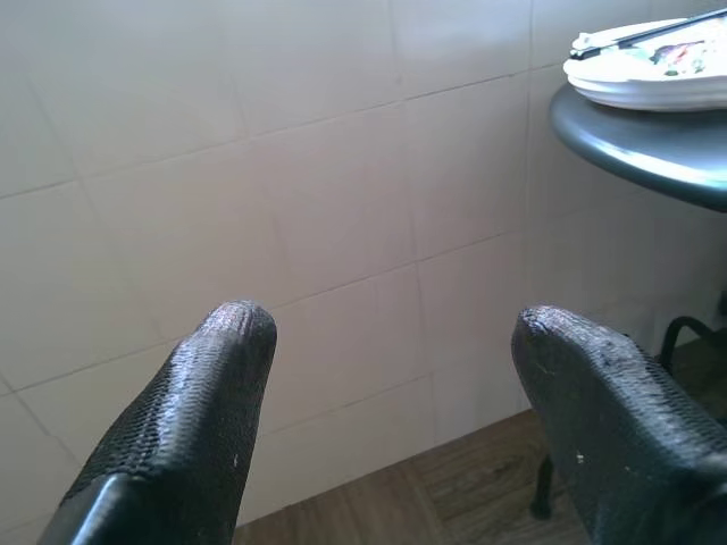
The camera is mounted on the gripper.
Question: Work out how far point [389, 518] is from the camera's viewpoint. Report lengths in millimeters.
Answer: 867 mm

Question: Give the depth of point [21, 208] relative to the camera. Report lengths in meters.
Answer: 0.520 m

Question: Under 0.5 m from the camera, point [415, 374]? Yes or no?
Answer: no

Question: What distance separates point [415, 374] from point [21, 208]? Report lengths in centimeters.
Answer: 64.9 cm

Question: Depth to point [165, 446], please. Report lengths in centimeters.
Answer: 5.8 cm

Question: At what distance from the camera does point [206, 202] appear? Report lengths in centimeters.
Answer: 58.3 cm

